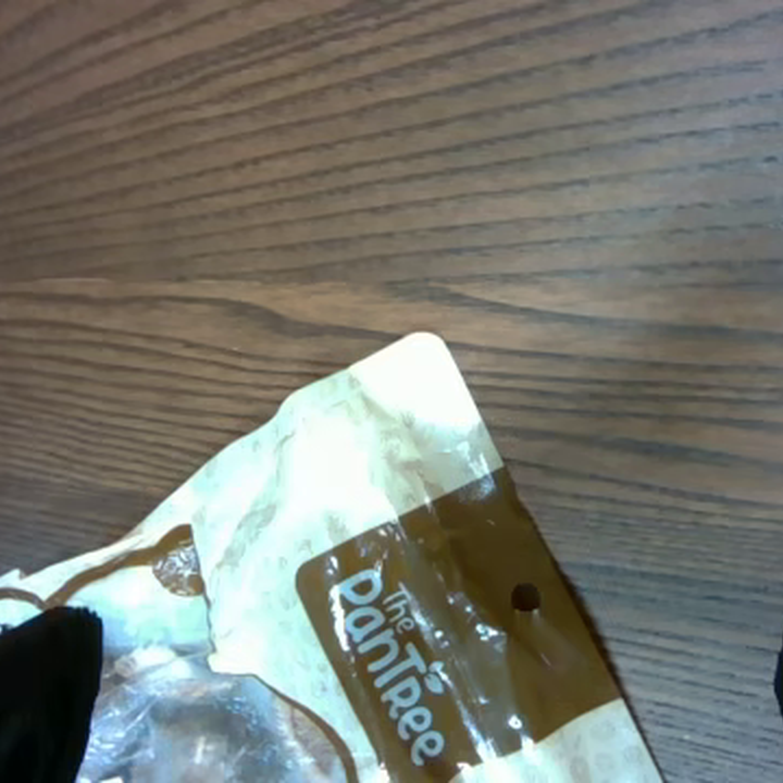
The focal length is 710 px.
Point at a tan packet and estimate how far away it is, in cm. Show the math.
Location: (394, 610)
Edges: (274, 689), (546, 551)
Span in the image = √((546 - 274)² + (689 - 551)²) = 305 px
Physical span ≈ 8.6 cm
Depth = focal length · physical span / span in the image = 710 · 8.6 / 305 = 20.0 cm
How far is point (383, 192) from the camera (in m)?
0.197
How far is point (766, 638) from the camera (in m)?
0.176
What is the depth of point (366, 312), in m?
0.204
